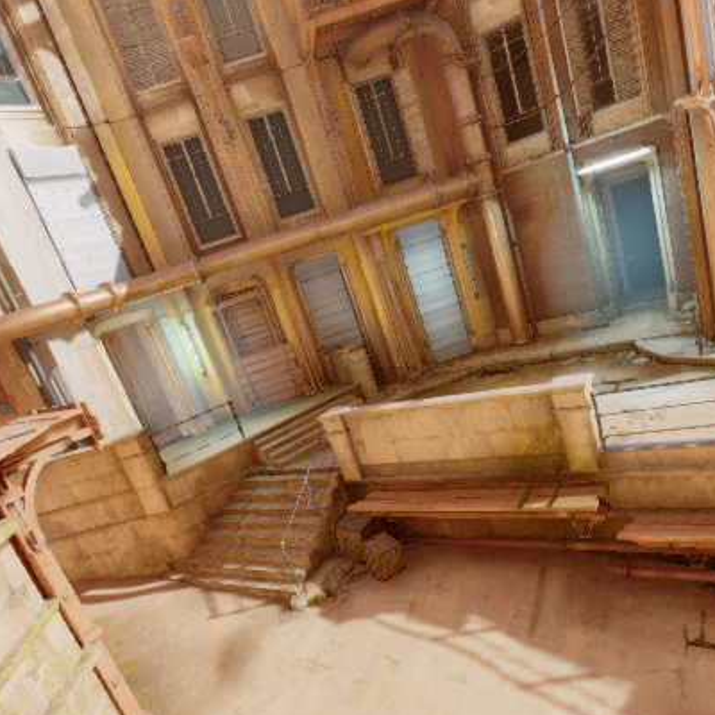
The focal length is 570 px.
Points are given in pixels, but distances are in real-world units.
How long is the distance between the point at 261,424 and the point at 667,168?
11.4m

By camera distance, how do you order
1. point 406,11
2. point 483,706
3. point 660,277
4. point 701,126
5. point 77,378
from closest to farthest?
point 483,706
point 701,126
point 77,378
point 406,11
point 660,277

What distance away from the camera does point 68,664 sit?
7.56m

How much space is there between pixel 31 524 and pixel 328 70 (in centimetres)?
1276

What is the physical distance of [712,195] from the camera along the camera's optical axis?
33.6 ft

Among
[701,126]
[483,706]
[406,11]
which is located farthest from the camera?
[406,11]

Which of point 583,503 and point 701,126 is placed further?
point 701,126

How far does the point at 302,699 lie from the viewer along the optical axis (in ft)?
27.7

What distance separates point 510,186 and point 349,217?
4352mm

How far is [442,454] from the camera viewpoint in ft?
33.9

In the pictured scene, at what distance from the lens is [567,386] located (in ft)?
27.8

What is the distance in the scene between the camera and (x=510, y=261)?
15.5m

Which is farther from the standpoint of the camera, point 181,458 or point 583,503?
point 181,458

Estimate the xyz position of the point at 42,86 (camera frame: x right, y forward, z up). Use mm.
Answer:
(-7132, 14422, 6056)

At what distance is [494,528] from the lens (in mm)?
10092

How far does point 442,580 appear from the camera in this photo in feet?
32.5

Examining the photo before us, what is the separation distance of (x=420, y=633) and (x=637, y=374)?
670cm

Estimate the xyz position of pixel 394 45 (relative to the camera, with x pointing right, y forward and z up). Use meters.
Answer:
(0.96, 14.79, 7.42)

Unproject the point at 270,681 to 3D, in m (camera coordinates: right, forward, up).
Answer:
(-1.40, 8.88, -5.31)

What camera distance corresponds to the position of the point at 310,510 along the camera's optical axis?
455 inches

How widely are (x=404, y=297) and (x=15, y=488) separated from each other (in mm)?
10996

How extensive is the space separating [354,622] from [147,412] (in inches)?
406

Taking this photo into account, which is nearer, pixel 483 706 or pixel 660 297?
pixel 483 706
